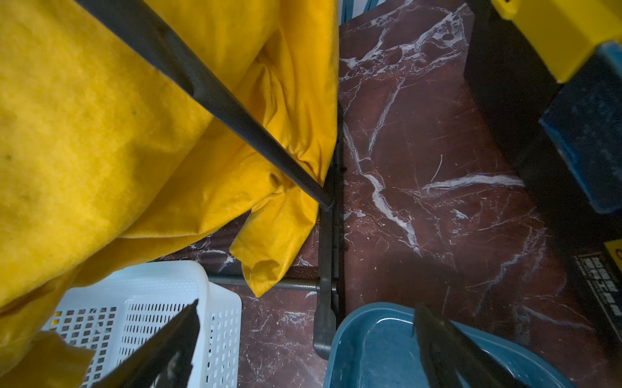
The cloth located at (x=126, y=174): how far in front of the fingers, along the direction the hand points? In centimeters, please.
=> 3.1 centimeters from the fingertips.
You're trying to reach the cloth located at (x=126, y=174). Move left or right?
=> Left, I think.
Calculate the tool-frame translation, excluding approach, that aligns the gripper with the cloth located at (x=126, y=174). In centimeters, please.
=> It's 8.5 centimeters left and 4.9 centimeters up in the gripper's frame.
